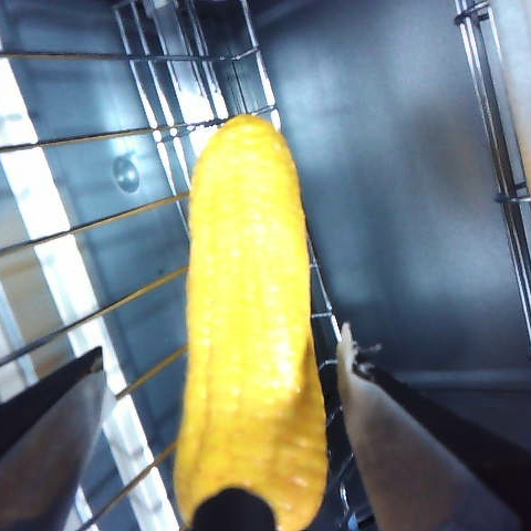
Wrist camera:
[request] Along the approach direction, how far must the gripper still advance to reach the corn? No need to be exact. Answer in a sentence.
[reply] Depth-wise, along the approach, the corn lies in front of the fingers by 7 mm.
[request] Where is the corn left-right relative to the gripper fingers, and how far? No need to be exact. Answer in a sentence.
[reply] The TCP must translate sideways to align with the corn, by 7 mm to the right.
